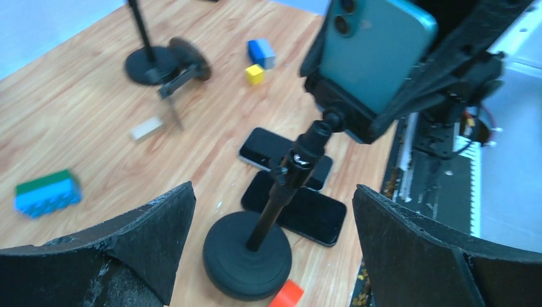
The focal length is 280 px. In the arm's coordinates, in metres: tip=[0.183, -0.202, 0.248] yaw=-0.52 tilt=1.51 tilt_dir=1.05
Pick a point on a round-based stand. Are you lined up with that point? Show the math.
Round-based stand: pixel (247, 273)
Spot straight below the gripper: (266, 275)
Offset right in the picture: about -0.022 m
Offset up in the picture: about 0.001 m
Picture right, in the arm's axes = (cos(yaw), sin(yaw)) = (cos(-0.52), sin(-0.52)) = (0.868, -0.497)
Picture up, in the arm's axes = (-sin(yaw), cos(yaw)) = (0.497, 0.868)
Move = offset right * picture right + offset up * picture up = -0.022 * (0.868, -0.497) + 0.001 * (0.497, 0.868) = (-0.019, 0.012) m
Target = tip + move = (0.183, -0.202) + (-0.019, 0.012) = (0.164, -0.190) m
Distance to move = sqrt((-0.019)^2 + 0.012^2) = 0.022 m
Lined up (within 0.02 m)? 0.022 >= 0.02, so no
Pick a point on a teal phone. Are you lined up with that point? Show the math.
Teal phone: pixel (381, 31)
Spot straight below the gripper: (266, 275)
Offset right in the picture: about 0.065 m
Offset up in the picture: about 0.091 m
Picture right, in the arm's axes = (cos(yaw), sin(yaw)) = (cos(-0.52), sin(-0.52)) = (0.868, -0.497)
Picture up, in the arm's axes = (-sin(yaw), cos(yaw)) = (0.497, 0.868)
Move = offset right * picture right + offset up * picture up = 0.065 * (0.868, -0.497) + 0.091 * (0.497, 0.868) = (0.102, 0.047) m
Target = tip + move = (0.183, -0.202) + (0.102, 0.047) = (0.285, -0.155) m
Distance to move = sqrt(0.102^2 + 0.047^2) = 0.112 m
Lined up (within 0.02 m)? 0.112 >= 0.02, so no
